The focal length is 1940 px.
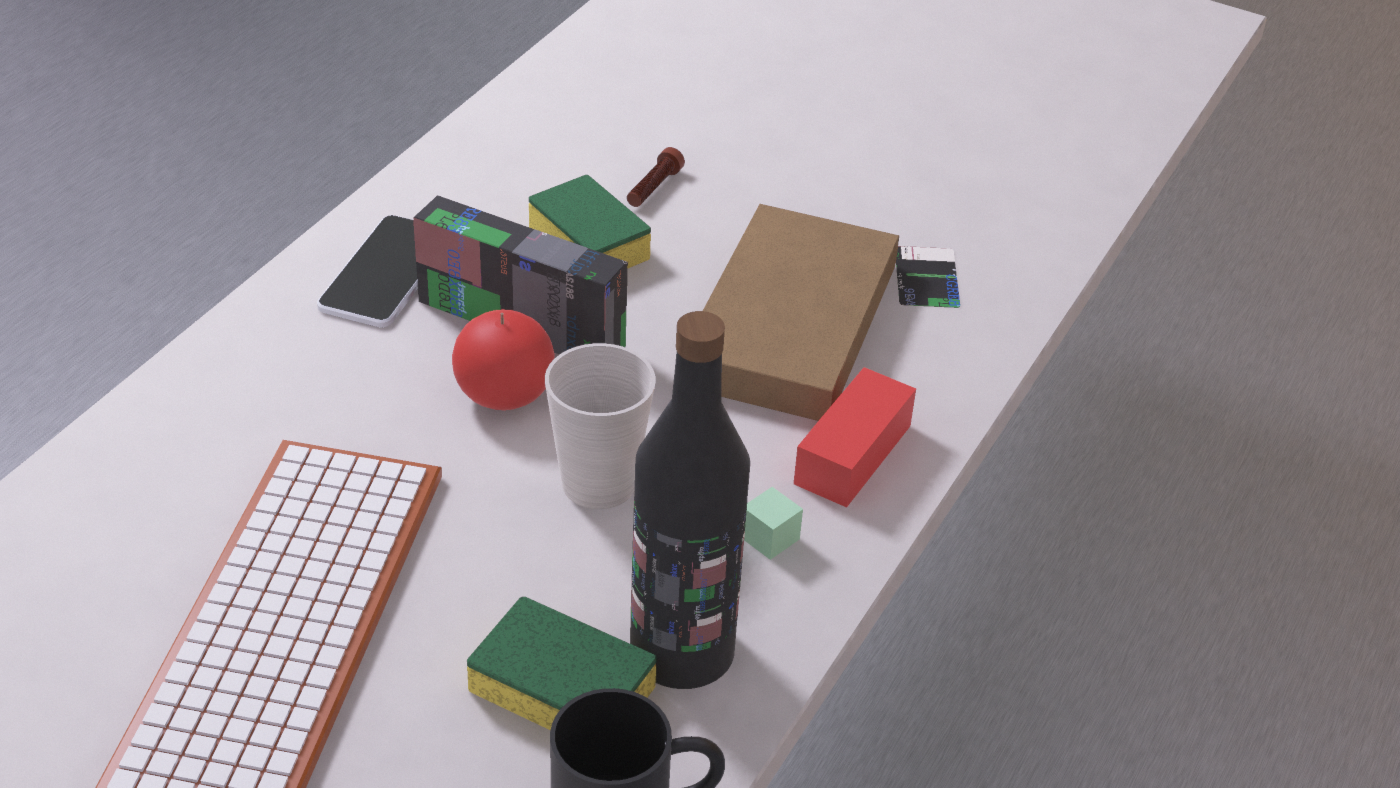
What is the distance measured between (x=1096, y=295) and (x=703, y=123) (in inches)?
44.46

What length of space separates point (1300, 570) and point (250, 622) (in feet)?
5.03

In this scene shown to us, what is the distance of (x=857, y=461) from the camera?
1500 mm

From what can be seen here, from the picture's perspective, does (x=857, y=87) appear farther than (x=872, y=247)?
Yes

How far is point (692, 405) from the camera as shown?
1228 mm

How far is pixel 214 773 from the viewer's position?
1281 millimetres

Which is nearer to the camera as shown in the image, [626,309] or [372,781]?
[372,781]

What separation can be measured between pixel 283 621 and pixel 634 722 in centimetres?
28.3

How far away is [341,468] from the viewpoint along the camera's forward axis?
150.3cm

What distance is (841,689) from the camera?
2.29 metres

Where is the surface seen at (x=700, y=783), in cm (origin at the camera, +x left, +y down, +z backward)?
(0.0, 25.5, -127.3)

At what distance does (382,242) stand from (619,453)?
39.6cm

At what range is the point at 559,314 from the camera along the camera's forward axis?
5.292ft

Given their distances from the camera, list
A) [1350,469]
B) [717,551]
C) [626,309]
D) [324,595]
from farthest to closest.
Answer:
1. [1350,469]
2. [626,309]
3. [324,595]
4. [717,551]

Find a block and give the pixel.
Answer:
(854, 437)

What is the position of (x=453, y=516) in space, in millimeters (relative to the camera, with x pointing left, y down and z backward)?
(189, 94, -1493)

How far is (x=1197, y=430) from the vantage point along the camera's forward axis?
2.66 meters

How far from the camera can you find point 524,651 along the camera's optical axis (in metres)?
1.35
